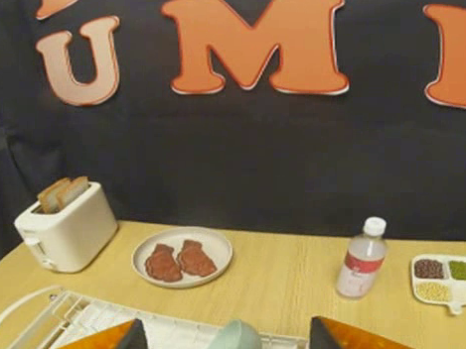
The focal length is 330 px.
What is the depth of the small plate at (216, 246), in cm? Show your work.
Physical size ≈ 19.0 cm
Edge pixels: (132, 257), (232, 257)
Size in pixels = 232 - 132 = 100 px
Depth = focal length · physical size / size in pixels = 330 · 19.0 / 100 = 62.7 cm
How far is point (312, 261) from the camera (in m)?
0.572
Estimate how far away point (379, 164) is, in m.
0.560
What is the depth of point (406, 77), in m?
0.456
